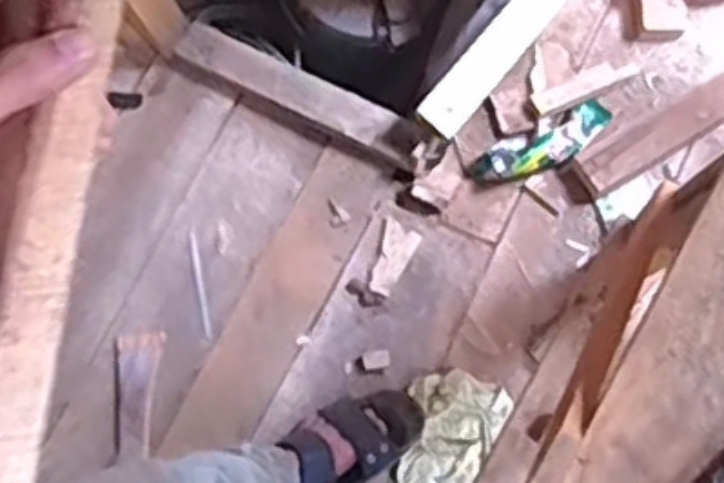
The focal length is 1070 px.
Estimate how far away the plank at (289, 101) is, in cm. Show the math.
Endpoints: (178, 39), (410, 151)
Physical size ≈ 34.3 cm
Apparent size = √((410 - 178)² + (151 - 39)²) = 258 px
Depth = focal length × physical size / apparent size = 1070 × 34.3 / 258 = 142.3 cm
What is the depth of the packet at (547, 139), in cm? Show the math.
Endpoints: (468, 178), (612, 113)
Physical size ≈ 21.2 cm
Apparent size = √((612 - 468)² + (178 - 113)²) = 158 px
Depth = focal length × physical size / apparent size = 1070 × 21.2 / 158 = 143.6 cm
